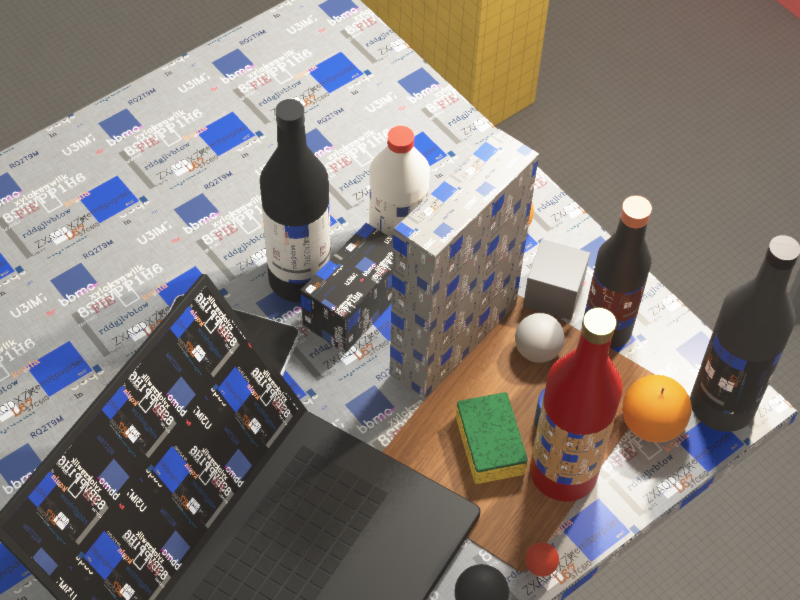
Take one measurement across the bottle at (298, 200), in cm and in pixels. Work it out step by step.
True span ≈ 7.3 cm
Edges: (261, 202), (328, 199)
Span in pixels = √((328 - 261)² + (202 - 199)²) = 67 px
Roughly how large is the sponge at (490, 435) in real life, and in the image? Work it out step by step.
True span ≈ 9.5 cm
Edges: (480, 397), (503, 478)
Span in pixels = √((503 - 480)² + (478 - 397)²) = 84 px
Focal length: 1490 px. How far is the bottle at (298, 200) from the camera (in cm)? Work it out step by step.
Depth = focal length × true span / span in pixels = 1490 × 7.3 / 67 = 162.3 cm
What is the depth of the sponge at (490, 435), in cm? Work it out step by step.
Depth = focal length × true span / span in pixels = 1490 × 9.5 / 84 = 168.5 cm
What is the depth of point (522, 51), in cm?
291.1
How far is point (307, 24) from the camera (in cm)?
202.5
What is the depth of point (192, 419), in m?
1.555
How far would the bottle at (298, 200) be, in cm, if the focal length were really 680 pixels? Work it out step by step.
Depth = focal length × true span / span in pixels = 680 × 7.3 / 67 = 74.1 cm
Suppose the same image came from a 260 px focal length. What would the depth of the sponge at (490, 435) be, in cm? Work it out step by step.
Depth = focal length × true span / span in pixels = 260 × 9.5 / 84 = 29.4 cm
